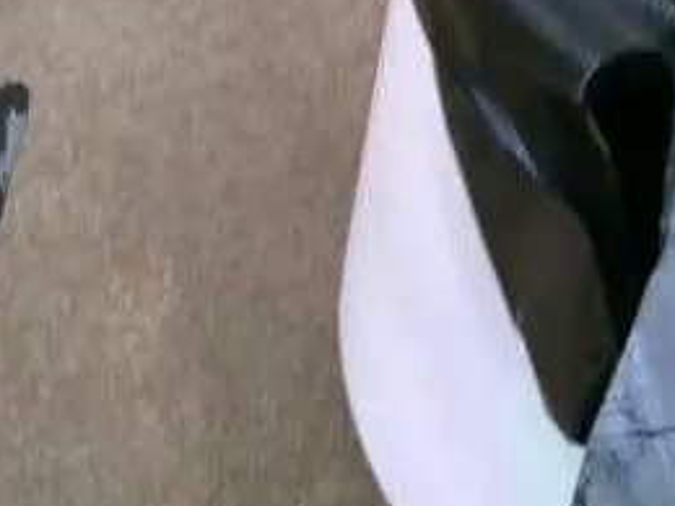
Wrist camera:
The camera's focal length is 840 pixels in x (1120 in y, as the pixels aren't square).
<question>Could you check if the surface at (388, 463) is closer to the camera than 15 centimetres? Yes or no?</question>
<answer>no</answer>
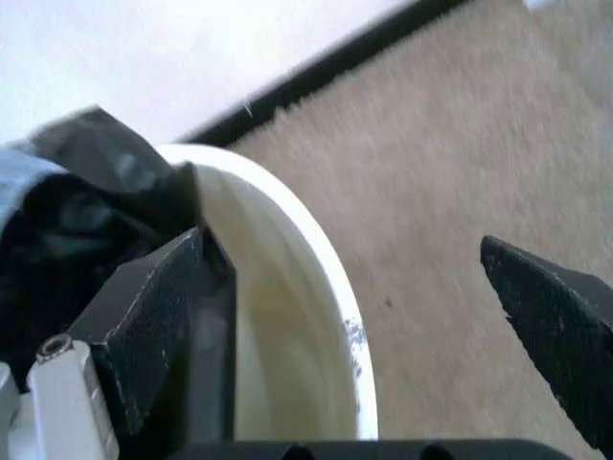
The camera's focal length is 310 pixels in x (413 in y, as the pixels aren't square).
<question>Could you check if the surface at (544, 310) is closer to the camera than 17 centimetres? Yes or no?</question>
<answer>yes</answer>
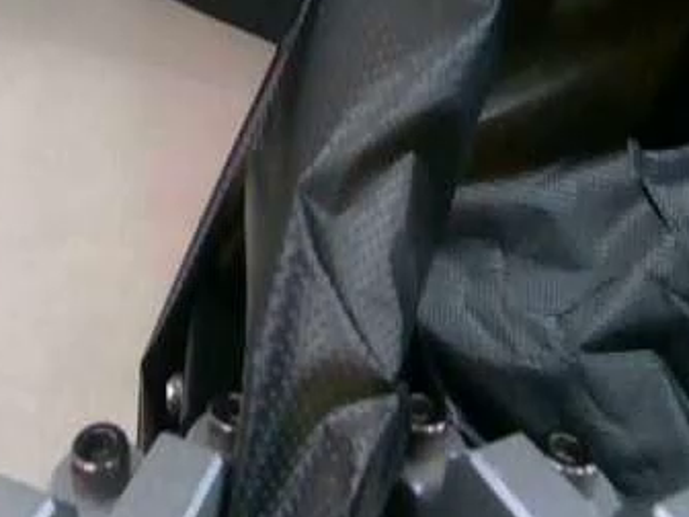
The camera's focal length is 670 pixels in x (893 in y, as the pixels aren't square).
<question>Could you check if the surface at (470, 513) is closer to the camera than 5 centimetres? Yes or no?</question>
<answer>no</answer>
